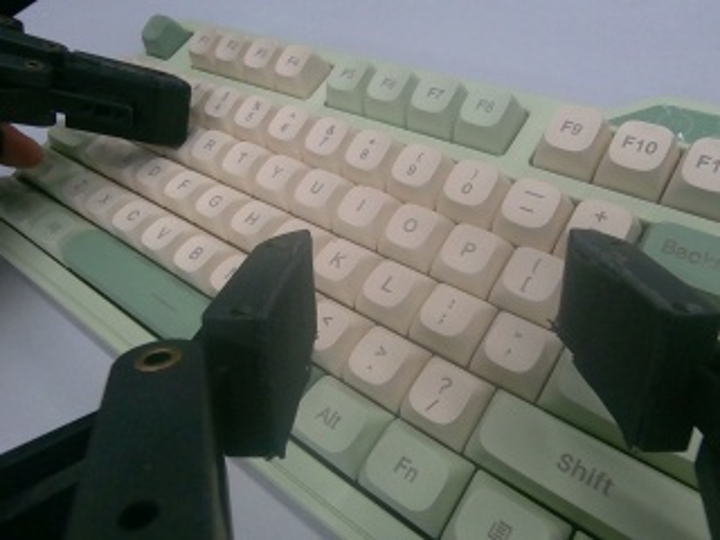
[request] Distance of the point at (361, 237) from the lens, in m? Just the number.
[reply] 0.150
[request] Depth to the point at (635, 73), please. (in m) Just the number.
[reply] 0.191
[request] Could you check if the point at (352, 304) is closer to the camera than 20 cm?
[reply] yes
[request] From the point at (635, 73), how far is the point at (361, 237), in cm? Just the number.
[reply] 14.0
